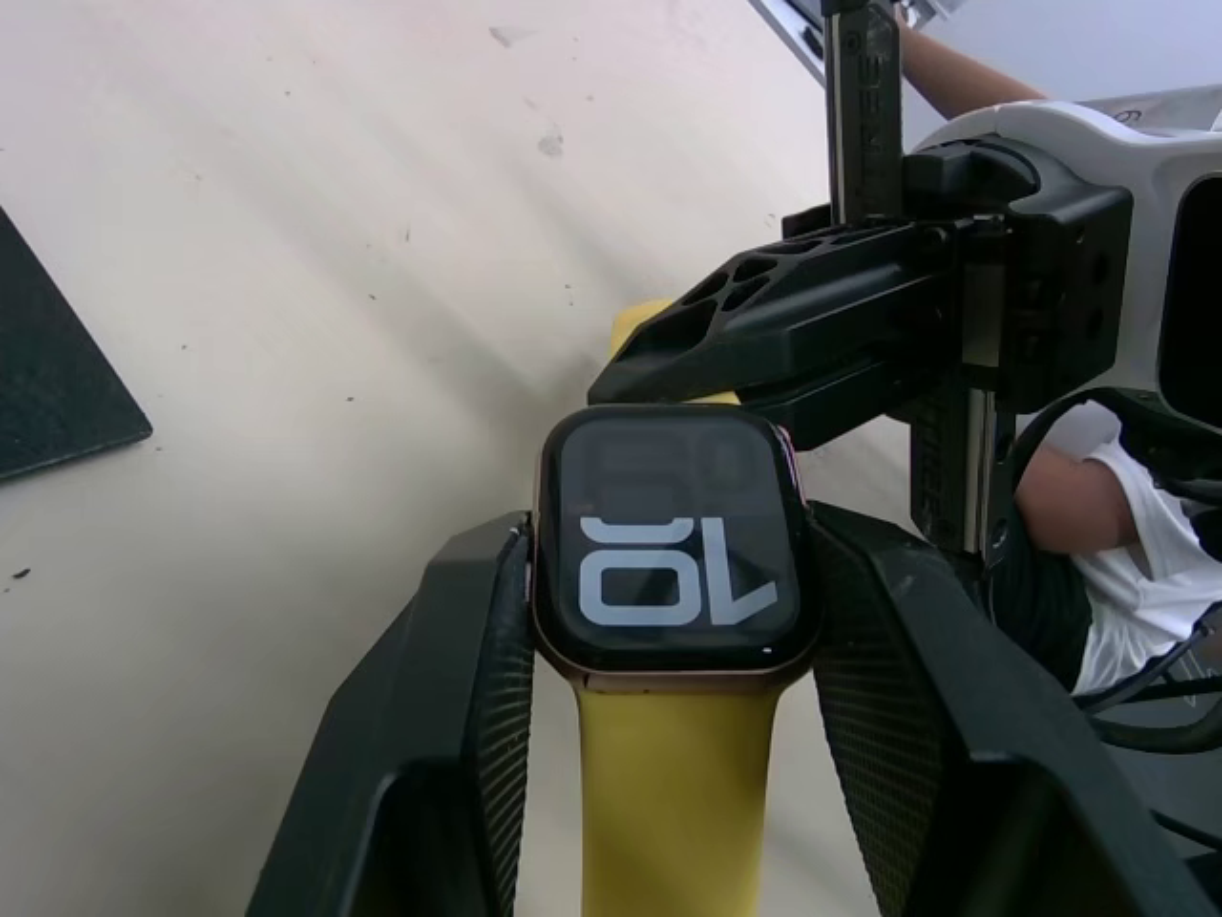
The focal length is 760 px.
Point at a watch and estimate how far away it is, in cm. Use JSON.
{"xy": [673, 591], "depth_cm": 8.6}
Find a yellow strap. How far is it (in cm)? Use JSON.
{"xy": [673, 763], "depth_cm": 8.6}
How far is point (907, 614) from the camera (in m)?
0.069
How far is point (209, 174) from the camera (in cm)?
16.9
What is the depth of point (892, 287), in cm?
12.8
